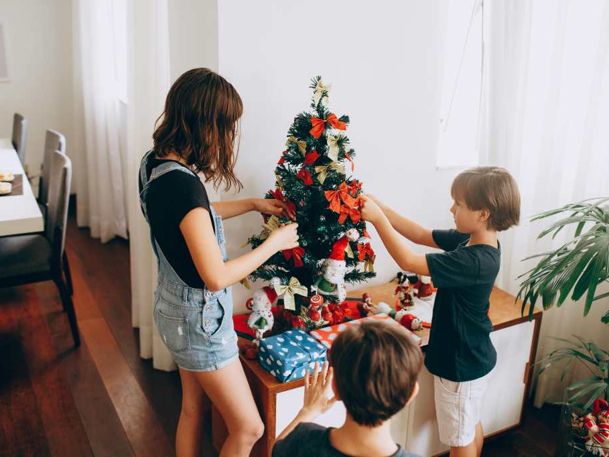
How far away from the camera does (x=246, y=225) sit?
7.39 feet

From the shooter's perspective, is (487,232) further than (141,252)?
No

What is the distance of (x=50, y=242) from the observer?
307 cm

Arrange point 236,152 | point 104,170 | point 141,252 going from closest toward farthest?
point 236,152 → point 141,252 → point 104,170

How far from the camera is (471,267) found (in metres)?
1.73

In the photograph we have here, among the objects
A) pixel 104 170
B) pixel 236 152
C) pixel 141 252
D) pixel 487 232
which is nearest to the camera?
pixel 487 232

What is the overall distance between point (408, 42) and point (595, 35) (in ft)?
2.39

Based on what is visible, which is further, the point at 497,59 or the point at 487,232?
the point at 497,59

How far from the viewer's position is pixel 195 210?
1448mm

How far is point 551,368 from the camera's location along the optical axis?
8.56 ft

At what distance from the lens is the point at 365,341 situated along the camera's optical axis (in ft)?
3.61

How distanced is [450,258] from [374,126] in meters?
0.86

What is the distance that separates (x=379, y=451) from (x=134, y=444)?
4.80 feet

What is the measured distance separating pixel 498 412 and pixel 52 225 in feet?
7.71

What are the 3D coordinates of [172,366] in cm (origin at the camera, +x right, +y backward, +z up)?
(-62, -278, -65)

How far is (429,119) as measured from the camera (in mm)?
2539

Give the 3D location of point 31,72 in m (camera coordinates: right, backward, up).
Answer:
(-2.32, -5.01, 1.33)

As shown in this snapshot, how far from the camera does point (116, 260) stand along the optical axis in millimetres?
4153

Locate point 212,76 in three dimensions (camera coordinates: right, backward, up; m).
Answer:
(-0.24, -1.54, 0.40)

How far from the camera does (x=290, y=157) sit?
6.38 feet

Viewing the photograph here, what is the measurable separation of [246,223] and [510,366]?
3.96ft

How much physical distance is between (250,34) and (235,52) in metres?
0.08

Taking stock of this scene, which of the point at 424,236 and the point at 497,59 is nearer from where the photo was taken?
the point at 424,236
